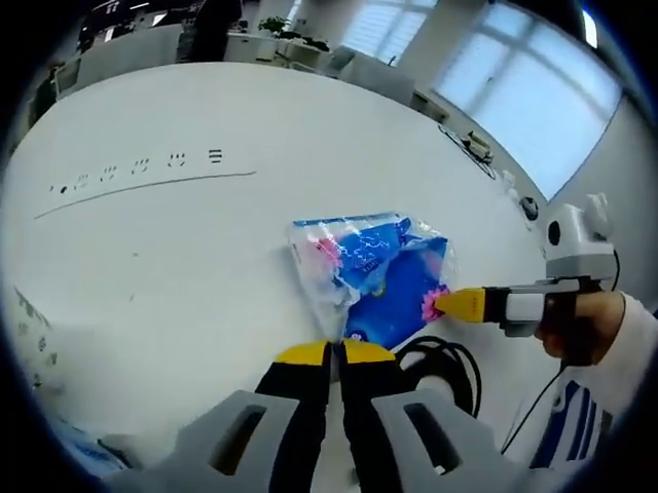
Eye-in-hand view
<question>Would point (166, 335) be more than 20 cm from the camera in this shot? (yes/no)</question>
<answer>No.</answer>
<question>How far is point (168, 240) from where the picture was taken (cm)? Use a full sentence.</question>
<answer>Looking through the camera, point (168, 240) is about 12.1 cm away.</answer>
<question>does point (358, 159) sit closer to the lens than point (408, 158) does
(yes/no)</question>
<answer>Yes.</answer>
<question>Determine the distance from point (228, 77) to point (168, 240). (in cm) Use a full sentence.</question>
<answer>The vector from point (228, 77) to point (168, 240) has a length of 44.8 cm.</answer>
